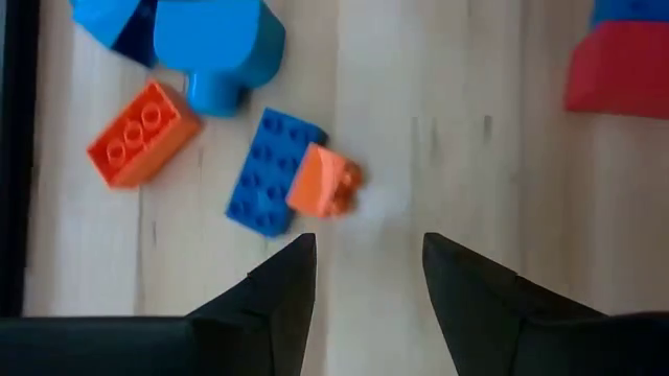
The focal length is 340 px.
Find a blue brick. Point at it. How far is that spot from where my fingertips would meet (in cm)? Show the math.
Where the fingertips would meet: at (369, 250), depth ≈ 11.0 cm
Blue brick: at (258, 209), depth ≈ 17.9 cm
Forward = object depth − fingertip depth = 17.9 − 11.0 = 6.9 cm
Right of the fingertips ≈ -5.2 cm
Down from the fingertips ≈ -0.9 cm
Straight-line distance = √(forward² + right² + down²) = √(6.9² + (-5.2)² + (-0.9)²) = 8.7 cm
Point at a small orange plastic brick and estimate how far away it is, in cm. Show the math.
Pixel: (157, 124)
Edge pixels: (103, 176), (182, 98)
Size in pixels = √((182 − 103)² + (176 − 98)²) = 111 px
True size ≈ 6.7 cm
Distance from the camera = focal length × true size ÷ size in pixels = 340 × 6.7 ÷ 111 = 20.5 cm
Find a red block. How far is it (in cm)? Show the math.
Pixel: (619, 72)
Edge pixels: (616, 113), (620, 21)
Size in pixels = √((620 − 616)² + (113 − 21)²) = 92 px
True size ≈ 3.9 cm
Distance from the camera = focal length × true size ÷ size in pixels = 340 × 3.9 ÷ 92 = 14.4 cm
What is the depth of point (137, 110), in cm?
19.9
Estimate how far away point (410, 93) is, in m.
0.18
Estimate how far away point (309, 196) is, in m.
0.16
